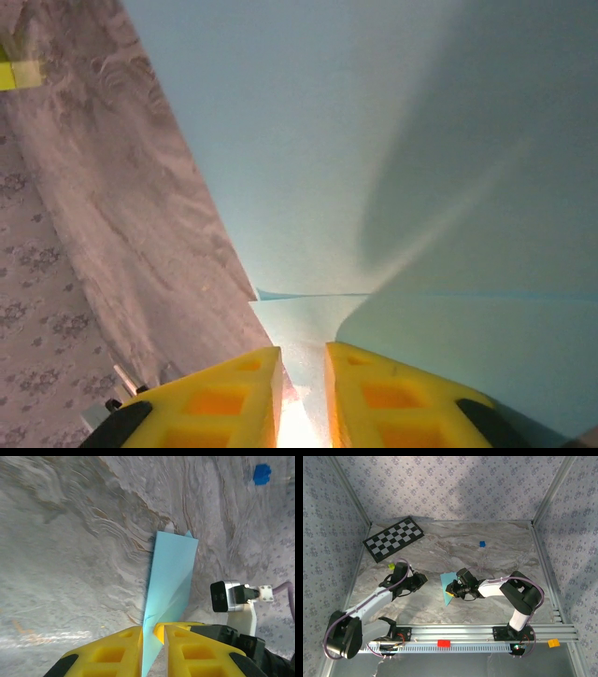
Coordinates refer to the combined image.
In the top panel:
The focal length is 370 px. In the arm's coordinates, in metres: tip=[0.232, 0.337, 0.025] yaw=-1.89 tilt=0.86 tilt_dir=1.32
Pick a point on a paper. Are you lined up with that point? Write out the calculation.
Paper: pixel (374, 140)
Going straight down, the gripper lands at: (325, 347)
Error right in the image ≈ 0.010 m
Error up in the image ≈ 0.058 m
Image right, in the arm's axes = (cos(yaw), sin(yaw)) = (cos(-1.89), sin(-1.89)) = (-0.314, -0.949)
Image up, in the arm's axes = (-sin(yaw), cos(yaw)) = (0.949, -0.314)
Move = error right * image right + error up * image up = 0.010 * (-0.314, -0.949) + 0.058 * (0.949, -0.314) = (0.052, -0.028) m
New position = tip + move = (0.232, 0.337) + (0.052, -0.028) = (0.284, 0.309) m
Length of the move = sqrt(0.052^2 + (-0.028)^2) = 0.059 m
Lined up (within 0.02 m)? 0.059 >= 0.02, so no
